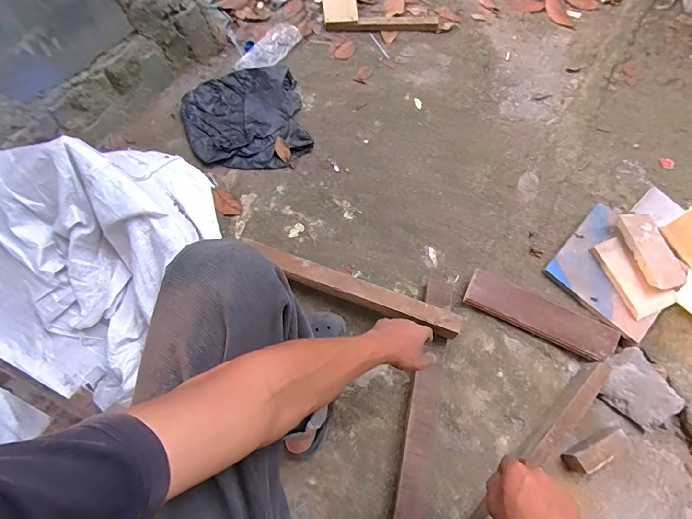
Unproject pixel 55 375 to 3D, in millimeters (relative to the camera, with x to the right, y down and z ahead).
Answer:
(-583, 233, 738)

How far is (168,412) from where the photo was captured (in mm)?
253

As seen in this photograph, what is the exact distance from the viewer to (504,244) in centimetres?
90.6

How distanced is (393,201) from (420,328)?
44.4 cm

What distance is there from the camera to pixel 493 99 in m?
1.090

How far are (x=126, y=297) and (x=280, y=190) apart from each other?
0.431 meters

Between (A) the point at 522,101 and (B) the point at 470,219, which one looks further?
(A) the point at 522,101

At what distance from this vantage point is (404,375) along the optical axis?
0.788m

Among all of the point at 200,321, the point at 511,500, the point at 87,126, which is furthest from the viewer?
the point at 87,126

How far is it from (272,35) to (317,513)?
4.200 ft

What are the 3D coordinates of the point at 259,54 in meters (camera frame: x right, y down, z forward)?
(-0.266, -0.631, 1.127)

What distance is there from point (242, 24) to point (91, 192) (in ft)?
2.719

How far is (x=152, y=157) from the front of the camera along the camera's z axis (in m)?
0.917

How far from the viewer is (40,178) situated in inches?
27.00

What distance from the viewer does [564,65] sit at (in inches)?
45.24

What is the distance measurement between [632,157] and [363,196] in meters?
0.749

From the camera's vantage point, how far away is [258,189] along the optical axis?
0.955 metres

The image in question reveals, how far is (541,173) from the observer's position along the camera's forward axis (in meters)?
0.978

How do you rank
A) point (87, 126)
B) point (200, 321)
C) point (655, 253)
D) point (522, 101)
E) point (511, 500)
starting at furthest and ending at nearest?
point (522, 101) → point (87, 126) → point (655, 253) → point (511, 500) → point (200, 321)

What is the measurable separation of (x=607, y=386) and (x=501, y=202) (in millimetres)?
475

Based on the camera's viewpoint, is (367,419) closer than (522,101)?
Yes

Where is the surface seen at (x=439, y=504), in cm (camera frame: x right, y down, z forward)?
(18.0, 47.4, 70.9)

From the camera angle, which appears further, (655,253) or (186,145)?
(186,145)
